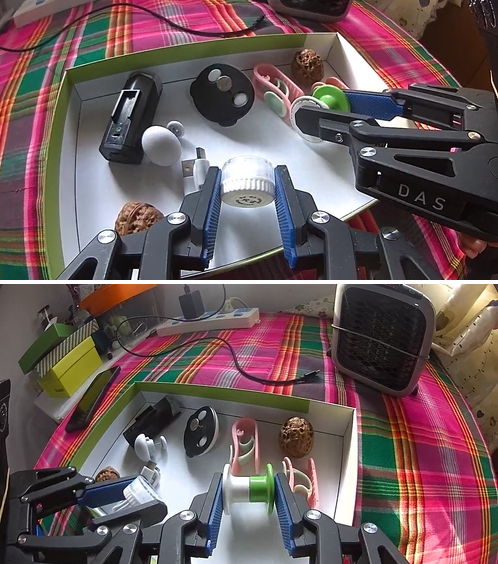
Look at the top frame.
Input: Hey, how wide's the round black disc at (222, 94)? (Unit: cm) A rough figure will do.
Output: 4 centimetres
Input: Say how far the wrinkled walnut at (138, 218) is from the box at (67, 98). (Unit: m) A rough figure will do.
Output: 0.10 metres
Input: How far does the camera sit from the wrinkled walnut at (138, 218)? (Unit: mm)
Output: 94 millimetres
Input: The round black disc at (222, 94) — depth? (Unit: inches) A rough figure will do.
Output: 6 inches
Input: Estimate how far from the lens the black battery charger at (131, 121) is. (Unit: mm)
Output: 132 millimetres
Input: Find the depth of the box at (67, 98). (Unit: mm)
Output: 133 millimetres
